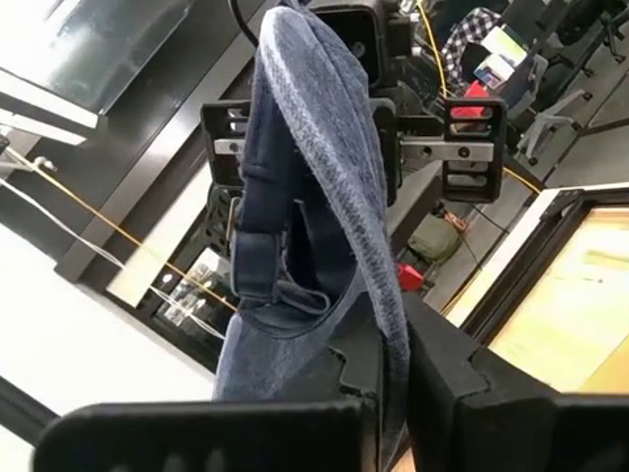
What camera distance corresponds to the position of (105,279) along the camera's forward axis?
3.431 meters

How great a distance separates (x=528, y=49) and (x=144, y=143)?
8.583ft

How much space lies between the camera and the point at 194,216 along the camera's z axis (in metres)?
3.310

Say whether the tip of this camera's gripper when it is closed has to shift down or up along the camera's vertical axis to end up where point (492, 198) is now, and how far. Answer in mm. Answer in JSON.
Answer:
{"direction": "up", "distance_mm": 40}

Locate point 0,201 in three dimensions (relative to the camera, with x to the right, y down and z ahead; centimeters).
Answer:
(-230.9, -25.6, 331.9)

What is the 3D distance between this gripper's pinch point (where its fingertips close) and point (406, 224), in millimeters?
982

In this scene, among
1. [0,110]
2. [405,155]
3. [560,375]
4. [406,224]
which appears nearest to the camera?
[405,155]

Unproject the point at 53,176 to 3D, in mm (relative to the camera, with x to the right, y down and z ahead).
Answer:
(-1883, -432, 3223)

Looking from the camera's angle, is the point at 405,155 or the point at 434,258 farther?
the point at 434,258

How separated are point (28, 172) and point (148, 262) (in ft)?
3.445

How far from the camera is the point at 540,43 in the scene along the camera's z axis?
2231mm

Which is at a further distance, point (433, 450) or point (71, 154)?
point (71, 154)

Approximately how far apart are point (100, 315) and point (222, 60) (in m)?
2.137

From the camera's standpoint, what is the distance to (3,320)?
122.05 inches

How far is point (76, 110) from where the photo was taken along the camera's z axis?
2.251 metres

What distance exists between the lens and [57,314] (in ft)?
10.733

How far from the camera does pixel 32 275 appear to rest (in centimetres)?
335.2

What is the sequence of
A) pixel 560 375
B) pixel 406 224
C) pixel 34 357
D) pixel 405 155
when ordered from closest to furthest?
1. pixel 405 155
2. pixel 560 375
3. pixel 406 224
4. pixel 34 357

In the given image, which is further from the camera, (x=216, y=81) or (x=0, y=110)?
(x=216, y=81)

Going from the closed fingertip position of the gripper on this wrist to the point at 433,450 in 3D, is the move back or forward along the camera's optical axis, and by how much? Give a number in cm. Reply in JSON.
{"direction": "back", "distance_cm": 3.9}

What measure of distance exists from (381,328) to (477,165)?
0.182m

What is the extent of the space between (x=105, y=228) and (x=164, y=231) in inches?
16.73

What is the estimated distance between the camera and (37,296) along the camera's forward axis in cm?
328.1

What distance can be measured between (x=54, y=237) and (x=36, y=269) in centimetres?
28.2

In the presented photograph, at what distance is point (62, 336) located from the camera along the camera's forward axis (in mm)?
3203

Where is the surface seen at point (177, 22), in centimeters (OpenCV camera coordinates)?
(-93.0, -145.8, 297.6)

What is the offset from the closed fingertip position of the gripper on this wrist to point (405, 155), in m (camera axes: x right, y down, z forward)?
(0.032, -0.065, 0.132)
